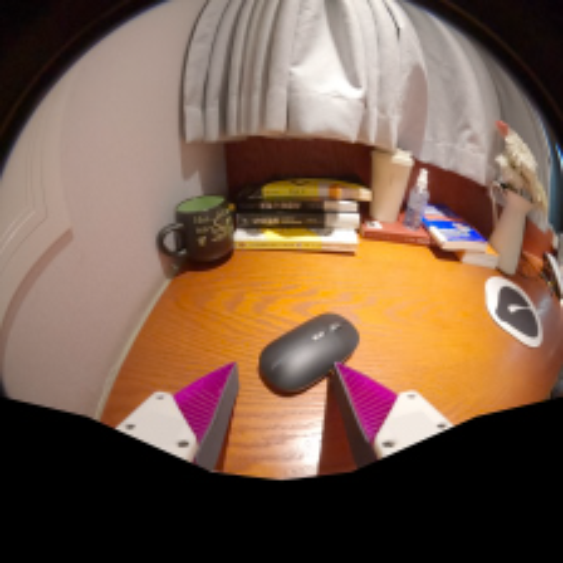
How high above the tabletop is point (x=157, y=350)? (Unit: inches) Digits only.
0.0
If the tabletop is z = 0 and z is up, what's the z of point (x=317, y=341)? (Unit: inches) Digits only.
1.1
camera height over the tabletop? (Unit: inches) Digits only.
7.8
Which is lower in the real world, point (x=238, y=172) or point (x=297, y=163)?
point (x=238, y=172)
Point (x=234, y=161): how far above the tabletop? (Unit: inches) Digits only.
4.9
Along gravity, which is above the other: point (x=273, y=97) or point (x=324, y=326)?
point (x=273, y=97)
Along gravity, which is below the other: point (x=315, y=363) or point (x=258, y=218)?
point (x=315, y=363)
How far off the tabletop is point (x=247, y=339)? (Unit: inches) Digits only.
0.0
